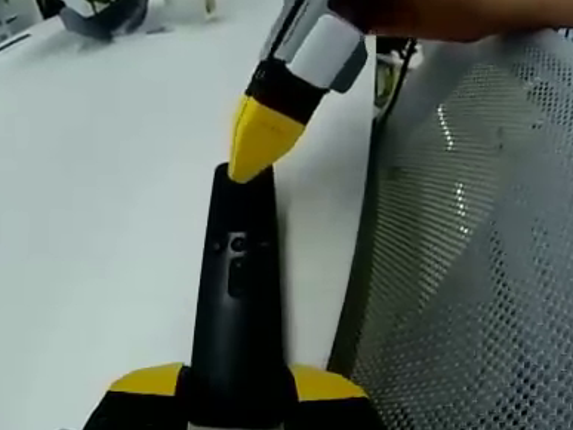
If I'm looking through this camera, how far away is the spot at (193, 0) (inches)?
Along the camera's viewing axis, the spot at (193, 0) is 18 inches out.
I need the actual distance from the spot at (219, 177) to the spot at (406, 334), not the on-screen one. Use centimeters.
The actual distance between the spot at (219, 177) and the spot at (406, 334) is close to 14 centimeters.
